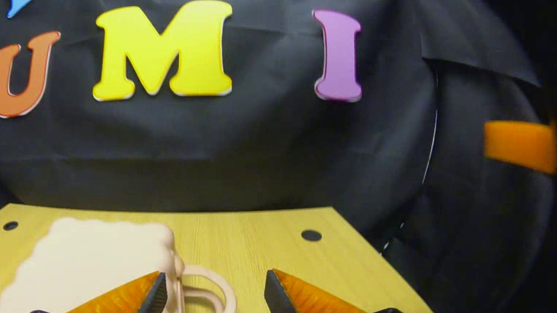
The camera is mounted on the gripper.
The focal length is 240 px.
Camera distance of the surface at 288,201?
I'd estimate 633 millimeters.
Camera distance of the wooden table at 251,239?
I'd estimate 479 millimeters.
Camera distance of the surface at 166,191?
I'd estimate 519 millimeters.
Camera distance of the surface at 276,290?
I'd estimate 109 millimeters.
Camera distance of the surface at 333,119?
I'd estimate 608 millimeters.
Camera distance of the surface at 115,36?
I'd estimate 381 millimeters.
